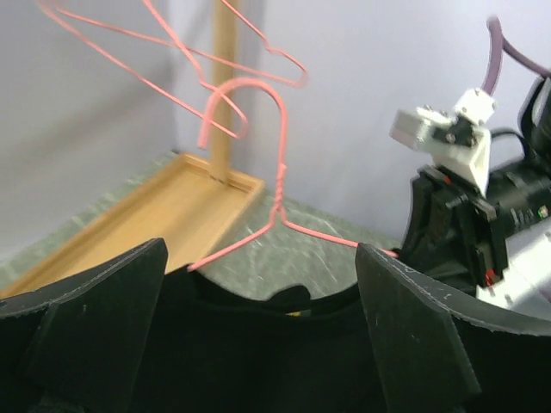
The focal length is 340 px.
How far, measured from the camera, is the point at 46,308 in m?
0.073

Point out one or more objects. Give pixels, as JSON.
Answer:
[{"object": "hanger", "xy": [281, 185]}]

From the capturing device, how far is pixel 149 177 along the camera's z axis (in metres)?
0.860

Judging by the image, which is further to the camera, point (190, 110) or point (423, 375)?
point (190, 110)

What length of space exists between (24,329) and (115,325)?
39mm

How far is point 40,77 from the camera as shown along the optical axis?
566mm

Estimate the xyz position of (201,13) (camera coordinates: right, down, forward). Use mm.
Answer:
(-157, -423, 722)

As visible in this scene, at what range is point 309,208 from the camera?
850 millimetres

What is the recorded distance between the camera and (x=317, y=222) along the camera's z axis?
0.815m

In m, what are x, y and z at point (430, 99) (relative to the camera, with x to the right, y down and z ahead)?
(0.292, -0.205, 0.627)

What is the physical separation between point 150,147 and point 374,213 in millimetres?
600

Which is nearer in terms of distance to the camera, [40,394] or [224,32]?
[40,394]

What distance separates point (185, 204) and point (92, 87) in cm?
30.5

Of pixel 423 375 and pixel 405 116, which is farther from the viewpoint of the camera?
pixel 405 116

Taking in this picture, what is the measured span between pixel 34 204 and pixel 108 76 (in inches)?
11.56

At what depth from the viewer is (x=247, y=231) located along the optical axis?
0.761m

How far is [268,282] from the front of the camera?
2.174ft

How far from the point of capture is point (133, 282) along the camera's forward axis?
0.373 ft
